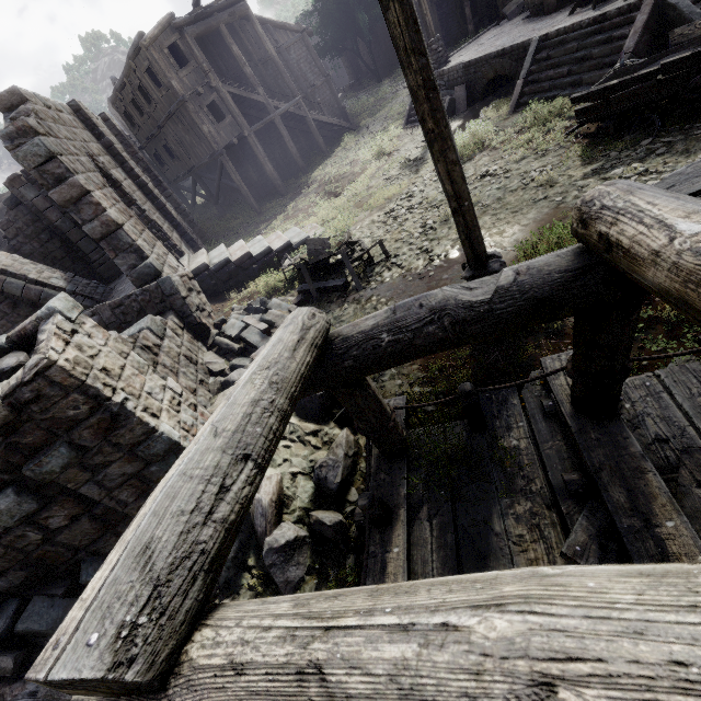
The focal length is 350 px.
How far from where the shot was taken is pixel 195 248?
54.2 feet

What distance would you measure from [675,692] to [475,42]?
80.5ft

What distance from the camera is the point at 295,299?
9961 mm

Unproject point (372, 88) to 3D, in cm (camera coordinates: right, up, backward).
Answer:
(223, 2603, -3478)

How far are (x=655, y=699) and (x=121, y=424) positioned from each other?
16.1 ft

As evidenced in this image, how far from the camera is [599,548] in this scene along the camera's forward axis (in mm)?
3020

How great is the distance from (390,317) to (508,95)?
16.3m

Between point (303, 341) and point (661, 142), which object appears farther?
point (661, 142)

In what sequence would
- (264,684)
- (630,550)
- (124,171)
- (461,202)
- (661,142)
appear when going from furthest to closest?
(124,171) > (661,142) > (461,202) > (630,550) > (264,684)

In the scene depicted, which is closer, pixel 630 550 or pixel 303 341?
pixel 303 341

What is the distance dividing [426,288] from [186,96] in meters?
19.3

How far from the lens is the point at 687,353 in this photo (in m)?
3.31

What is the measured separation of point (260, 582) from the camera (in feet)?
14.7

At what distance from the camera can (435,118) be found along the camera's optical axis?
155 inches

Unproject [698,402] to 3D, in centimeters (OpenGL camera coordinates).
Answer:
(348, -52, -351)

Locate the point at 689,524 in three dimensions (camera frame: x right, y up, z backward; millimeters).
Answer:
(2720, -1393, -2812)

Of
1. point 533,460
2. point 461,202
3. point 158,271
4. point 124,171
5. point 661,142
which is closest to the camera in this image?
point 533,460

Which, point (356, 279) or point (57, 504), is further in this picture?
point (356, 279)

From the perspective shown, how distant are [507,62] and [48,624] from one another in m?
19.8

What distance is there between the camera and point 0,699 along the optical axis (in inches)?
171

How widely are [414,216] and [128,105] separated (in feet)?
77.1

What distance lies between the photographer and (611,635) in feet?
2.09

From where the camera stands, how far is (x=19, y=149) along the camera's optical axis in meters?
8.02
